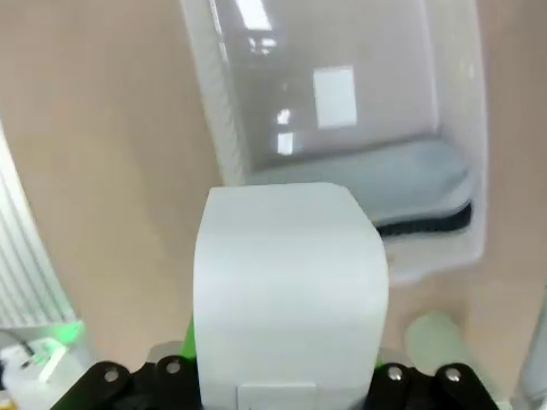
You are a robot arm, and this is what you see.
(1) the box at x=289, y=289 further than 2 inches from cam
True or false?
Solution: true
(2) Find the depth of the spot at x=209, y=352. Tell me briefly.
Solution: Somewhere near 3.3 inches.
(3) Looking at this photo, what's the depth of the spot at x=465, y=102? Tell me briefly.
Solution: 13.1 inches or so.
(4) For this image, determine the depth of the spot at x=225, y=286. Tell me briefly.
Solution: 3.1 inches from the camera.
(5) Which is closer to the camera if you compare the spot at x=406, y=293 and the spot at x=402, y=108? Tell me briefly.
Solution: Going with the spot at x=402, y=108.
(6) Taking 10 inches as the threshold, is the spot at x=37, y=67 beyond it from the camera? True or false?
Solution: true
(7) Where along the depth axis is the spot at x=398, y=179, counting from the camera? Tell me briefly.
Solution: It's about 13.4 inches away.
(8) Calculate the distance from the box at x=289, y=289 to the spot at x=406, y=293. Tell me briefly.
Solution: They're about 14.2 inches apart.
